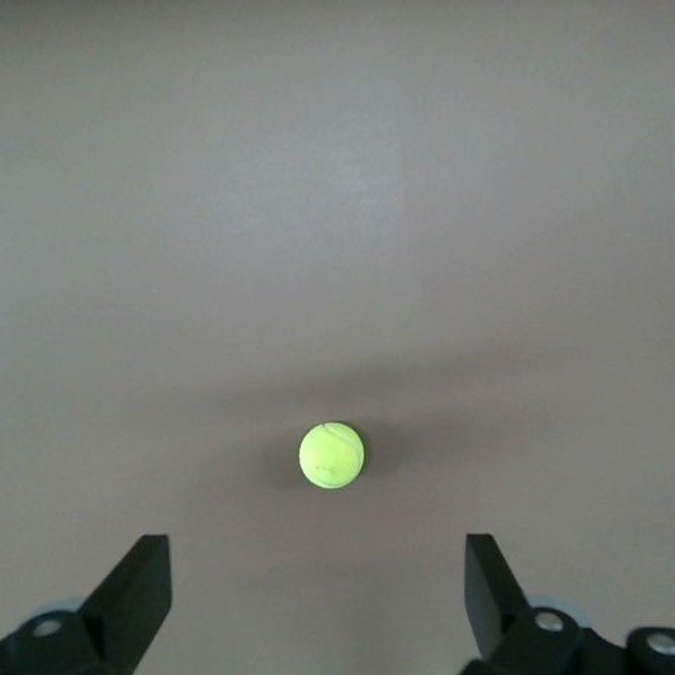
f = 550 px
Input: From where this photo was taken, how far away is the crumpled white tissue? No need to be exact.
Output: no crumpled white tissue in view
